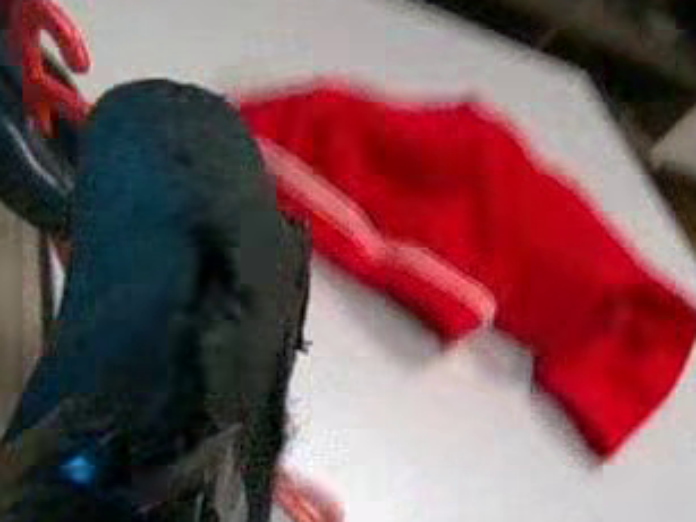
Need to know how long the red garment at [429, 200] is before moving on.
Somewhere around 37.8 centimeters.
